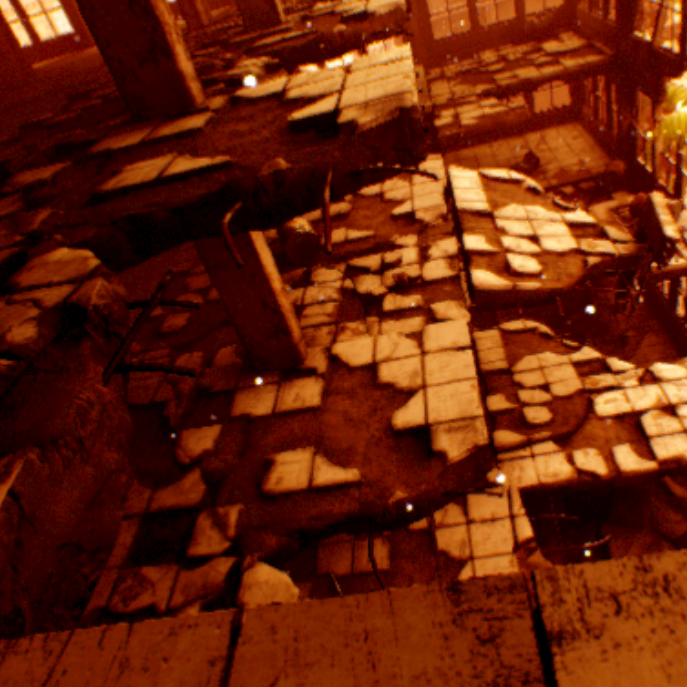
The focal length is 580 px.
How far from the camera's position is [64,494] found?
6.07 feet

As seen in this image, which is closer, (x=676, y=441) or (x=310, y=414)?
(x=310, y=414)

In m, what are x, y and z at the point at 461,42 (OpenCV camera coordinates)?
(3.79, -9.51, 18.11)

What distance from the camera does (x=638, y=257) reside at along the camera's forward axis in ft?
27.0

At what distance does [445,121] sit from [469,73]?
419 cm

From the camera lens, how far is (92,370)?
2.26m

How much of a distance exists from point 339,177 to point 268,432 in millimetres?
3482

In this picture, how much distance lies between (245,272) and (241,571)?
298cm

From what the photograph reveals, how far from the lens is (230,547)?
5.17 meters

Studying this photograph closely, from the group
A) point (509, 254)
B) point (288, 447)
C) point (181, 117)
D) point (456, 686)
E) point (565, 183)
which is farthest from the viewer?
point (565, 183)

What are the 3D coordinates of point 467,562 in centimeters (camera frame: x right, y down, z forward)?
(168, 292, 773)

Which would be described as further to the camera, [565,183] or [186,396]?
[565,183]

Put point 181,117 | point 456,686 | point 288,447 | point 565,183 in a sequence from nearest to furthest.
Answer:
point 456,686
point 181,117
point 288,447
point 565,183

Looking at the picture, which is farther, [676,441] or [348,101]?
[676,441]

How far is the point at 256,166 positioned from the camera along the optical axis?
3.63 meters

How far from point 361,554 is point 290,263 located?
4.52 meters

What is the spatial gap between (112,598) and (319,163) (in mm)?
3995

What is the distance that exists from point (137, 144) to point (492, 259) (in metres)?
4.96

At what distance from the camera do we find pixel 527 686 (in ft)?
2.93

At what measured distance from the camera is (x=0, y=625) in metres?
1.53

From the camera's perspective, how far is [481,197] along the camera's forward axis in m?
9.53

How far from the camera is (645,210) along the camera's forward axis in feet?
27.7

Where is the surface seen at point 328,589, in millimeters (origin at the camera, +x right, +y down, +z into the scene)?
(-171, 3397, 8135)
